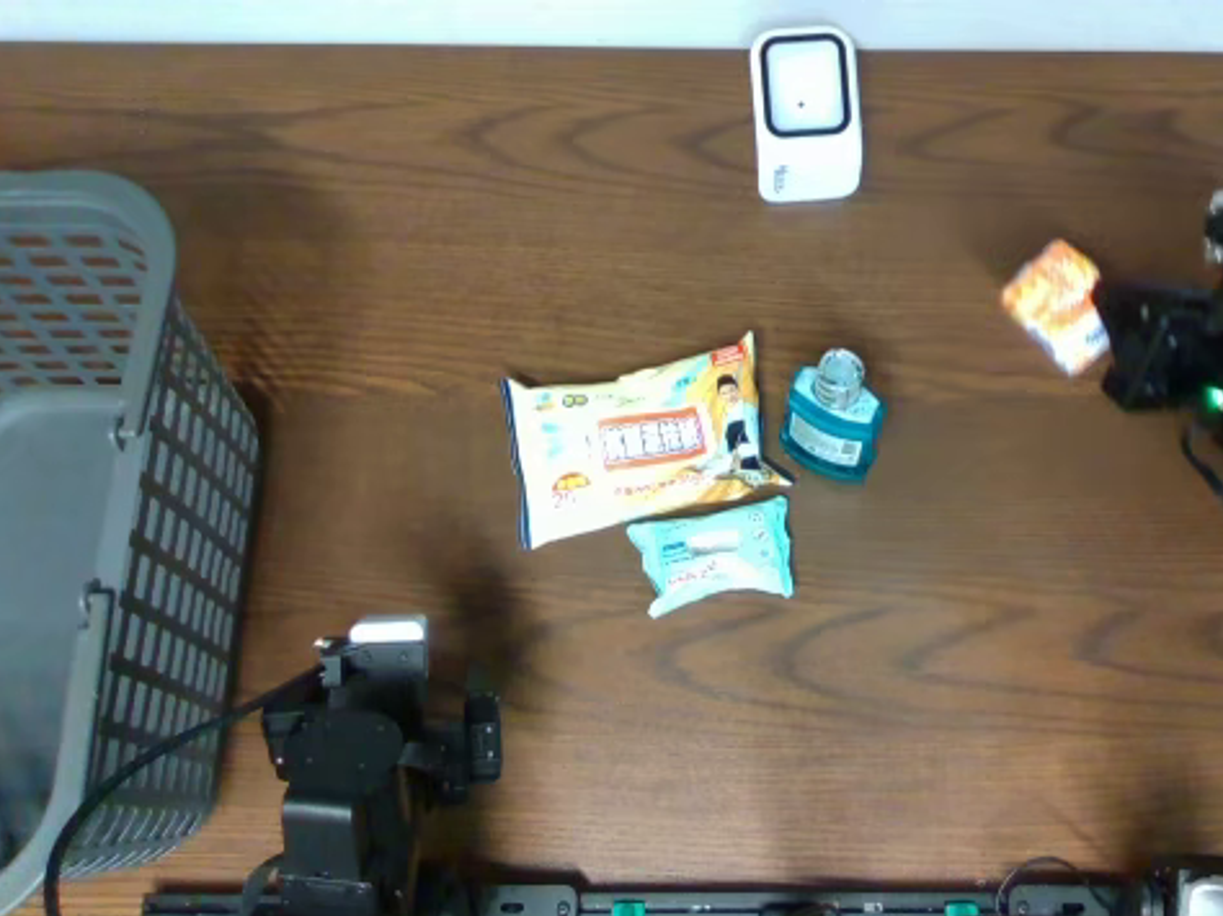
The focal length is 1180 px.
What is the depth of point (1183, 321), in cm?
66.4
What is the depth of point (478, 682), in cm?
75.5
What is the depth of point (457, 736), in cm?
71.1
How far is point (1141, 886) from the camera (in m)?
0.71
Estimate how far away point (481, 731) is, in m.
0.74
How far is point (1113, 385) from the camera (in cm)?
69.7
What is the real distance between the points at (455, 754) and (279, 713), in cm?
10.8
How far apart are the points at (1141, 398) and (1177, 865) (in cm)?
27.8
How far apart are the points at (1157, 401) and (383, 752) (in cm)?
47.6
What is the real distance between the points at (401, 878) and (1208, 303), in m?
0.56
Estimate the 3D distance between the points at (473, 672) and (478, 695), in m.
0.04
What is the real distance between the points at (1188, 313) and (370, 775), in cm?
50.3
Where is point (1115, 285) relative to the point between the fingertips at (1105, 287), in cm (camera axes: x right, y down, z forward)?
0.1, 0.1, -1.7
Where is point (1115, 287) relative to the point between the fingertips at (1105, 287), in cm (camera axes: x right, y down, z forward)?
0.1, 0.3, -1.7
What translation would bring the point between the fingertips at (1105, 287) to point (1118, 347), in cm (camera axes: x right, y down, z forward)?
-0.1, 4.1, -2.8
